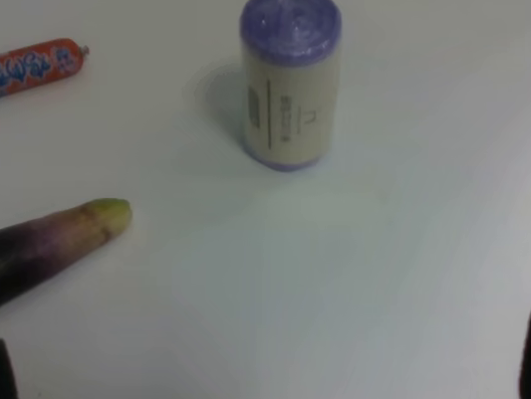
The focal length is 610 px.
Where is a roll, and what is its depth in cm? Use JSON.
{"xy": [289, 78], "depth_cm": 36.8}
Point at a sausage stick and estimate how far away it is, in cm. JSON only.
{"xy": [24, 68], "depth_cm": 47.1}
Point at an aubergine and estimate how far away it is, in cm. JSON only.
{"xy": [50, 244], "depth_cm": 38.2}
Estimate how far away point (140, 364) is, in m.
0.38
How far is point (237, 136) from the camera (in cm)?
47.3
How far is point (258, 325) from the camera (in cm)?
39.1
